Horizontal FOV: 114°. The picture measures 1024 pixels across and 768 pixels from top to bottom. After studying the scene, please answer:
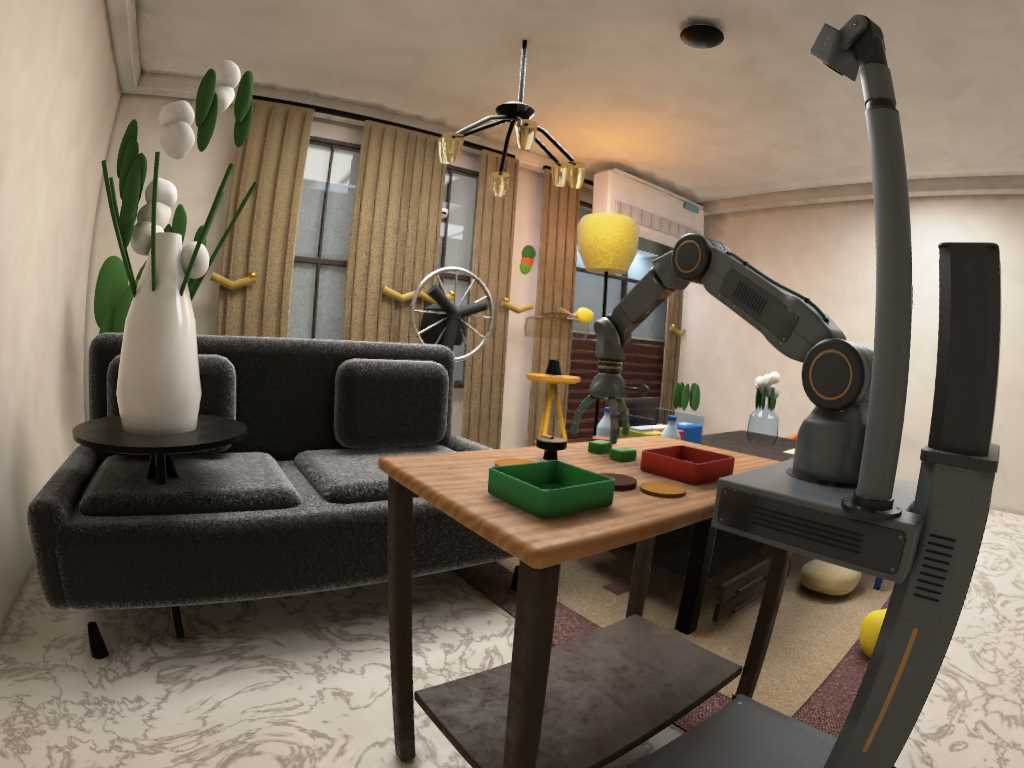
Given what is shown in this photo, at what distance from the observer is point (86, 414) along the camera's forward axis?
2.846 metres

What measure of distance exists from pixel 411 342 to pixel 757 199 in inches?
160.98

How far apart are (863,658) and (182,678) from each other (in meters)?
2.387

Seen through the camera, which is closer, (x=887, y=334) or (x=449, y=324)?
(x=887, y=334)

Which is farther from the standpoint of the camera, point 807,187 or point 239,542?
point 807,187

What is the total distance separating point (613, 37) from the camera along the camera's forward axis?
101.76 inches

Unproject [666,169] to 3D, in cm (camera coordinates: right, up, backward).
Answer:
(158.2, 219.6, -480.6)

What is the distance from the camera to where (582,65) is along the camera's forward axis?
297.4 centimetres

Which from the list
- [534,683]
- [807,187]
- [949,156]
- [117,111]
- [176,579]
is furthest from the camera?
[807,187]

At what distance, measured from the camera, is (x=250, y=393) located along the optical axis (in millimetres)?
2087

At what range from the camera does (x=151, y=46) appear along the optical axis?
233.7cm

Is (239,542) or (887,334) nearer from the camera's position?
(887,334)

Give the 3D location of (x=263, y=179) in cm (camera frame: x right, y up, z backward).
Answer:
(-182.8, 150.4, -328.6)

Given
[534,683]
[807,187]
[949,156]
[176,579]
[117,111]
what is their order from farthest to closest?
1. [807,187]
2. [949,156]
3. [117,111]
4. [176,579]
5. [534,683]

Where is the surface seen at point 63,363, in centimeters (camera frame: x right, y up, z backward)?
(-269.8, 12.3, -227.4)

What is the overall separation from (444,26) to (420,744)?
3449 mm

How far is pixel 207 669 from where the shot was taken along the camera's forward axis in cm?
127.9

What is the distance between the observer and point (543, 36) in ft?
8.707

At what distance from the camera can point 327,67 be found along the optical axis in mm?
3027

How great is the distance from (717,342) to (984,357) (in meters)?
5.619

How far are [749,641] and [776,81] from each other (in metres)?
3.309

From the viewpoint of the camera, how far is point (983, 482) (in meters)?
0.459

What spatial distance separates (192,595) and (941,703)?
2.534 meters
